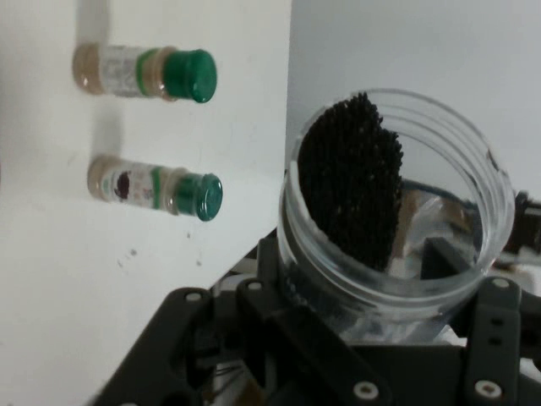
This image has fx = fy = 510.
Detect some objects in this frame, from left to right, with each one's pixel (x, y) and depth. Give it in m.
- spice bottle with green cap: [167, 73]; 0.351 m
- spice bottle with green cap: [178, 190]; 0.385 m

